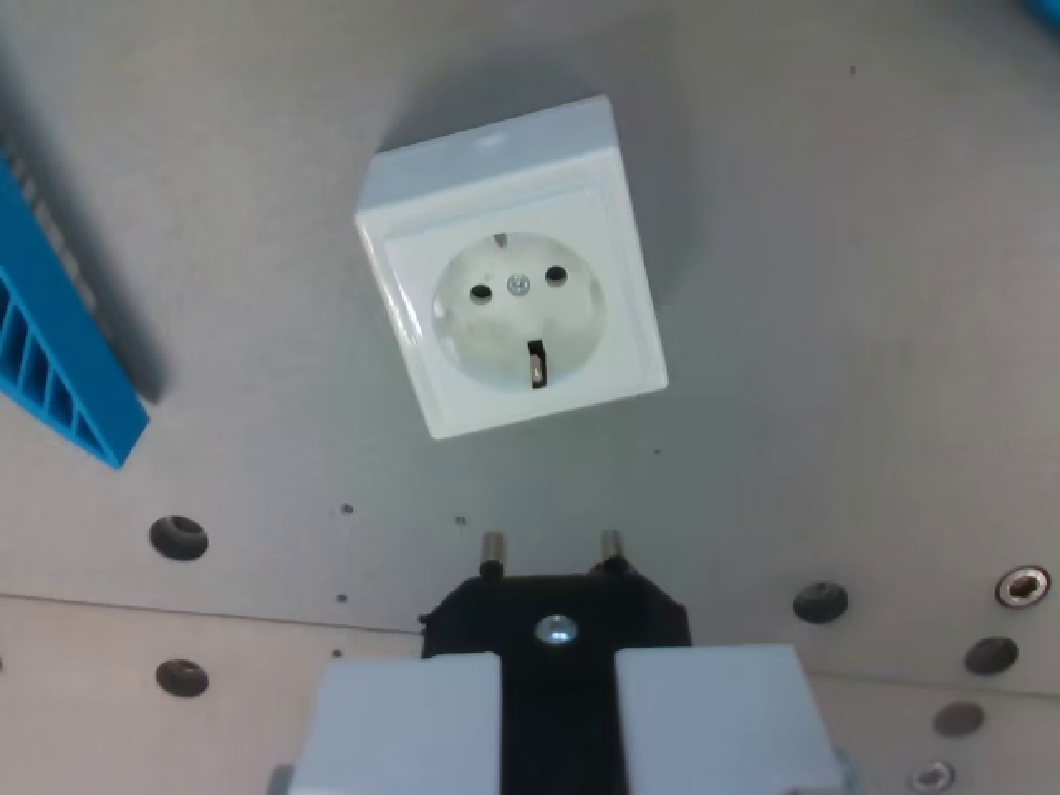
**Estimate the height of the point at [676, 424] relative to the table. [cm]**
0.0 centimeters.

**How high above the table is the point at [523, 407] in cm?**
5.0 centimeters.

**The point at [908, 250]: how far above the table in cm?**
0.0 centimeters.

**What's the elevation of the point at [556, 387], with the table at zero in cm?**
5.1 centimeters.

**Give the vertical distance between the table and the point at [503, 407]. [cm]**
5.0 centimeters.

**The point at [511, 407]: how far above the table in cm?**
5.0 centimeters.

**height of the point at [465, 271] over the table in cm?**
4.0 centimeters.

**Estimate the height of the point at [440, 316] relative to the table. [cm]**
4.7 centimeters.

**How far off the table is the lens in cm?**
26.4 centimeters.

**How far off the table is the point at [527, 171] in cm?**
4.6 centimeters.

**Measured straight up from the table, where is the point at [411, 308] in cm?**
5.0 centimeters.

